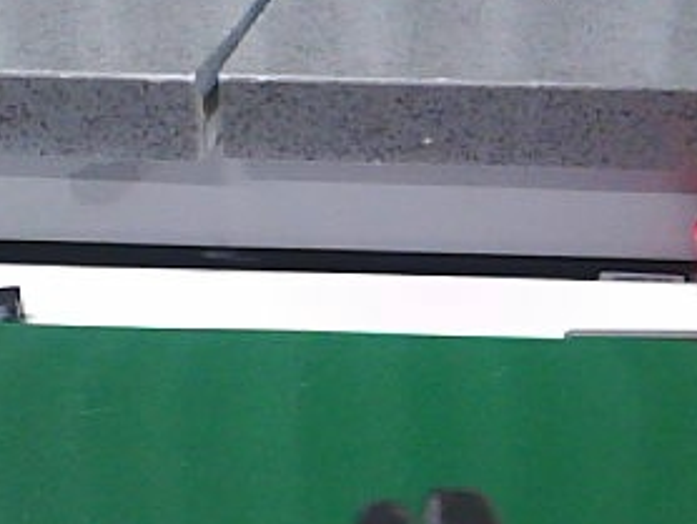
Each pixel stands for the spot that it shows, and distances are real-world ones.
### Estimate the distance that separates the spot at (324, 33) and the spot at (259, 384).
266 millimeters.

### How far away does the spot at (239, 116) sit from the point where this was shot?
534 millimeters.

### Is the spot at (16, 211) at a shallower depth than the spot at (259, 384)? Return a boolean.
False

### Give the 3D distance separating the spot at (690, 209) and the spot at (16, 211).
311 millimeters.

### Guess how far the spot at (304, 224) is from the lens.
572 millimeters.

